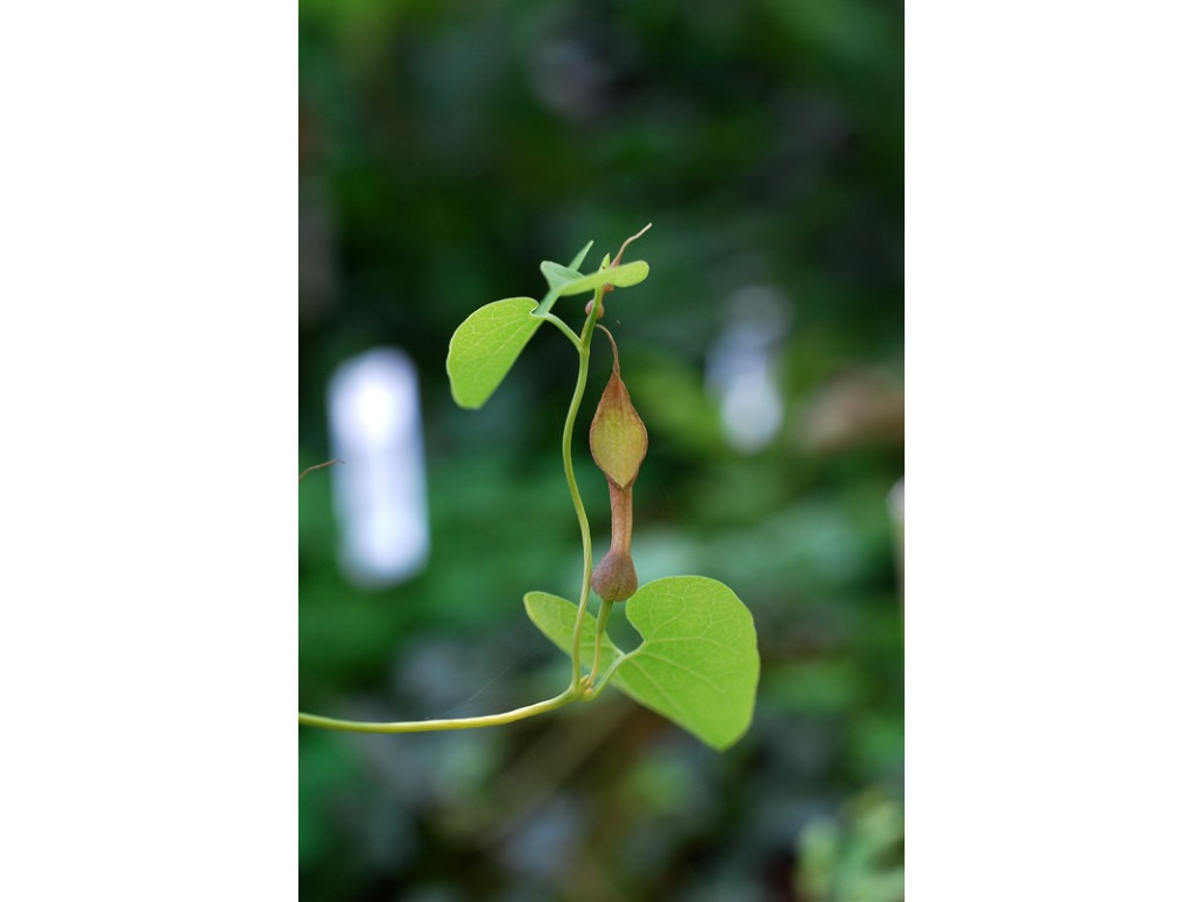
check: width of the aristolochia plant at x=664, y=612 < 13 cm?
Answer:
Yes
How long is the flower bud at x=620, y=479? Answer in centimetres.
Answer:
End to end, the flower bud at x=620, y=479 spans about 4.2 cm.
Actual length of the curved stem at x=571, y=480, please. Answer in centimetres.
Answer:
A ruler laid along the curved stem at x=571, y=480 would read about 6.0 cm.
